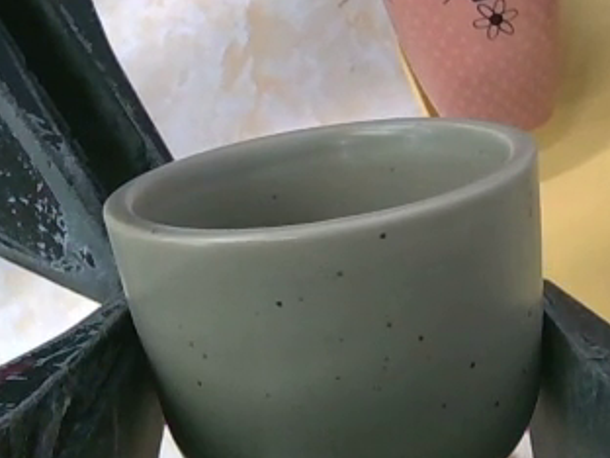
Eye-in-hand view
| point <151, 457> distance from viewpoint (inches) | 4.8 |
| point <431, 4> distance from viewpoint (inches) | 10.2 |
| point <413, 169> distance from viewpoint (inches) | 5.6 |
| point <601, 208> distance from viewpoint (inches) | 11.7 |
